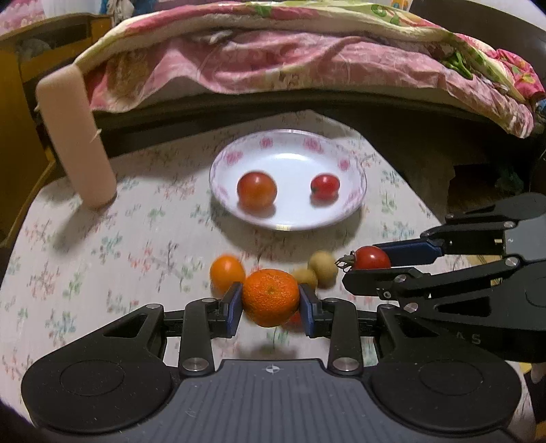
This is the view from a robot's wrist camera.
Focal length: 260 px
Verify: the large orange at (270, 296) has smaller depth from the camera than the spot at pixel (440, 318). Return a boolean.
False
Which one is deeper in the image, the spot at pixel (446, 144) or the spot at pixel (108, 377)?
The spot at pixel (446, 144)
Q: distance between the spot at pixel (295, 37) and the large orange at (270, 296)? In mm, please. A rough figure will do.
376 millimetres
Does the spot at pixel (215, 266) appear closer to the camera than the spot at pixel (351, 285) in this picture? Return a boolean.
False
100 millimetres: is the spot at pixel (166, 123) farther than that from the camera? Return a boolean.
True
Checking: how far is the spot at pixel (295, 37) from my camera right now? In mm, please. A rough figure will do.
307 millimetres
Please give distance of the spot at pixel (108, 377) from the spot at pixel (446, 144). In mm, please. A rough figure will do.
718 millimetres
